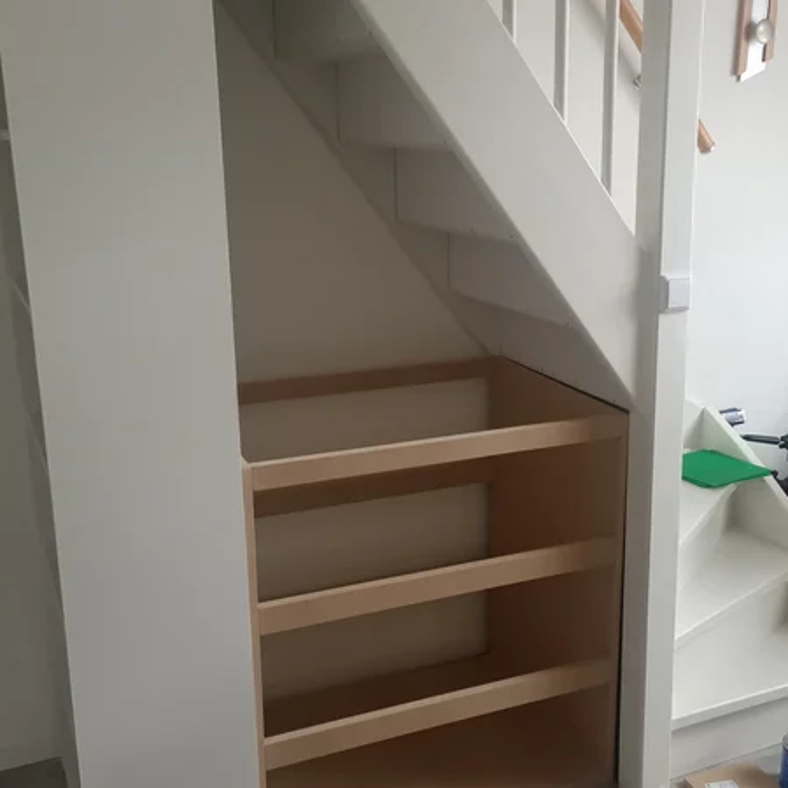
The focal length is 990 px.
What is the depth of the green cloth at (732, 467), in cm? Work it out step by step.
Edges: (681, 466), (772, 474)
Actual size: about 23.9 cm
Size in pixels = sqrt((772 - 681)^2 + (474 - 466)^2) = 91 px
Distance from the camera = focal length * actual size / size in pixels = 990 * 23.9 / 91 = 260.0 cm
